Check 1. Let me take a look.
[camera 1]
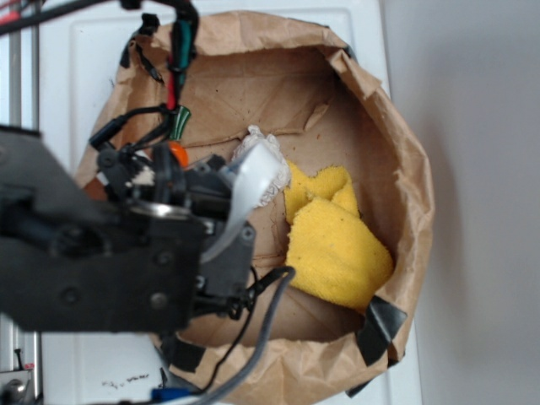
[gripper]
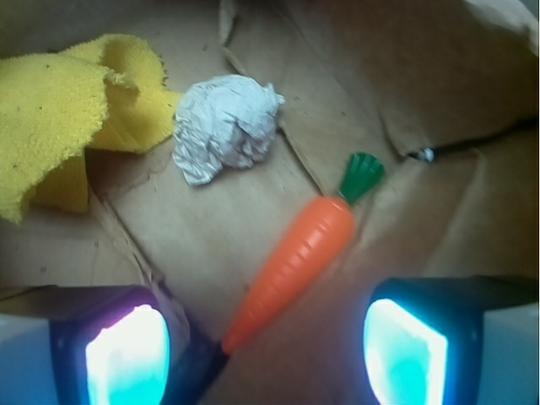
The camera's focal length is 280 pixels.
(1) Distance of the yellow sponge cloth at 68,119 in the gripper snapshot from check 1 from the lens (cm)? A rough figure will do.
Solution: Approximately 10cm
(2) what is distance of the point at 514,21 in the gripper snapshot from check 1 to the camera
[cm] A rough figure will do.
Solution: Approximately 8cm
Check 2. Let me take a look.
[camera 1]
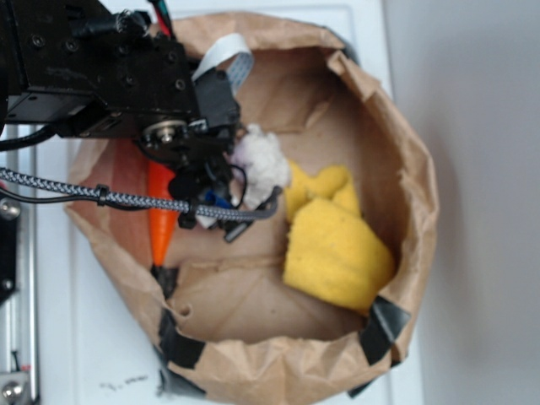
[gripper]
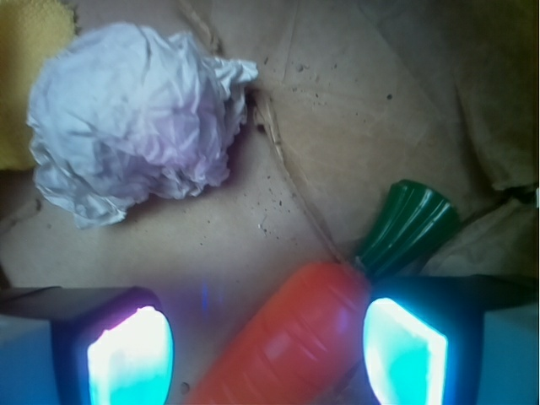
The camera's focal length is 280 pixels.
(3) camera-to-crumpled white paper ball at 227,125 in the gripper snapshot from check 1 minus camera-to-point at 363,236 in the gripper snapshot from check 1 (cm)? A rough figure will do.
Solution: Approximately -4cm
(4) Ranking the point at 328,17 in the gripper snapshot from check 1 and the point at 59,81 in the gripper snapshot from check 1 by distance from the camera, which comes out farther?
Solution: The point at 328,17 in the gripper snapshot from check 1
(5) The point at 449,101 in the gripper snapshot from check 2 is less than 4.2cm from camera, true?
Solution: No
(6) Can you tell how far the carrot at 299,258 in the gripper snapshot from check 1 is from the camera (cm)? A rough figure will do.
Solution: Approximately 15cm
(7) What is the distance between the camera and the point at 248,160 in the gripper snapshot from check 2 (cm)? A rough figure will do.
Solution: Approximately 10cm
